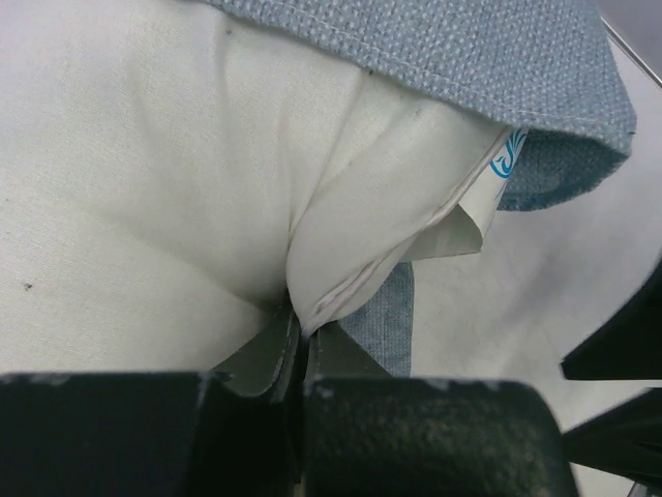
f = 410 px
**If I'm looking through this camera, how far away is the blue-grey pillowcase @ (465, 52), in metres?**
0.10 m

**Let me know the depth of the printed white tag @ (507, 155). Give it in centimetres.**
12 cm

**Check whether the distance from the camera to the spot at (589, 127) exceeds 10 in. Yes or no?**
no

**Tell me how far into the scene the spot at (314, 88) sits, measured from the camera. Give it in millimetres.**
95 mm

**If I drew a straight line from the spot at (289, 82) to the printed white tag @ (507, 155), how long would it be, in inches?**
3 in

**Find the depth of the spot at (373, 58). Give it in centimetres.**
10 cm

